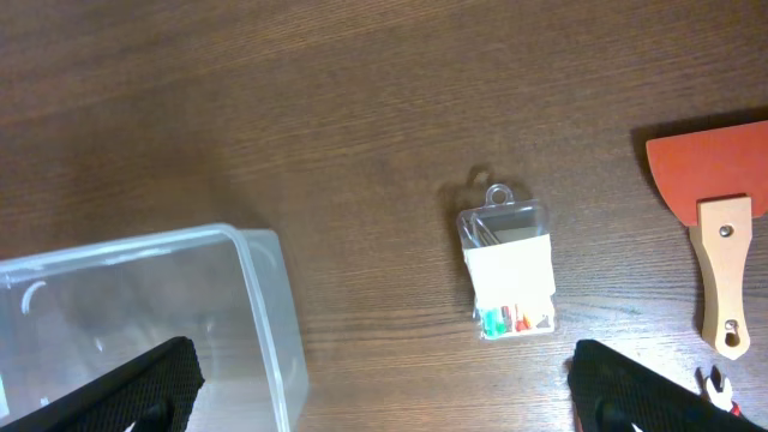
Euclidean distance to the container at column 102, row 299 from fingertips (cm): 42.5
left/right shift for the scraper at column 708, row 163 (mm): right by 246
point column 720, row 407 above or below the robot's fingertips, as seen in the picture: below
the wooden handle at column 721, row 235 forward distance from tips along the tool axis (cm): 19.2
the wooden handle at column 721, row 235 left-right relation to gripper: right
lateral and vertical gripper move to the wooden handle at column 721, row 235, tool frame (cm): right by 26.0, down by 6.6
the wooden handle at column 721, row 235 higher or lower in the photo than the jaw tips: higher
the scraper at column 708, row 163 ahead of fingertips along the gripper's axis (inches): 8.3
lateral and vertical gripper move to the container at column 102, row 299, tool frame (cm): left by 29.1, down by 17.5
